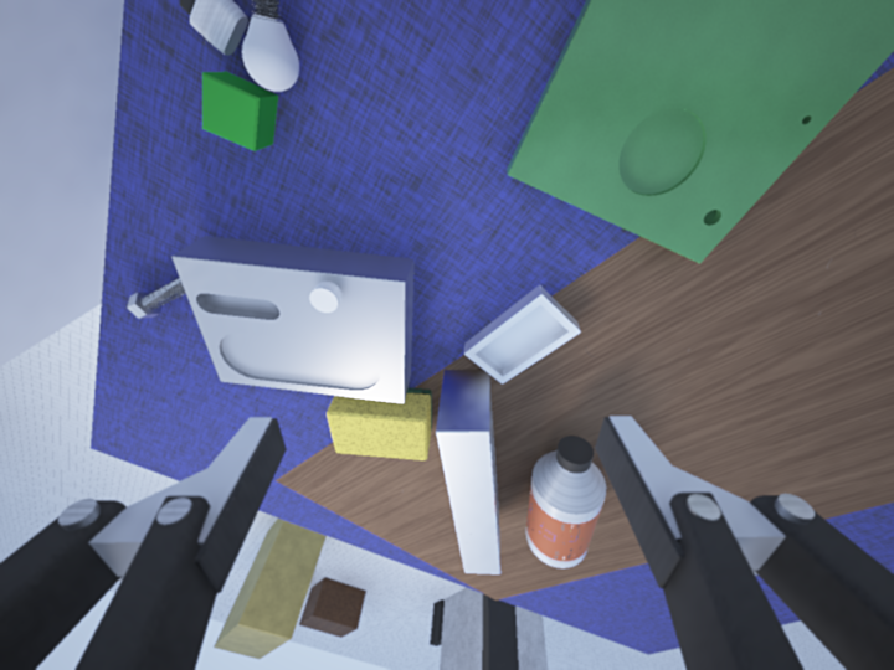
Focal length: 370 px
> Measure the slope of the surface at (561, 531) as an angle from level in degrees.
13 deg.
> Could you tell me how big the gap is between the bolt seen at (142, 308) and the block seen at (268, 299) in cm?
1.4 centimeters.
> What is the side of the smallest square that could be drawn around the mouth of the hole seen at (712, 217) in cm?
0.9 centimeters.
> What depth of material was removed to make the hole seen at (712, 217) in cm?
0.6 centimeters.
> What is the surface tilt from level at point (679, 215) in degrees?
0 deg.
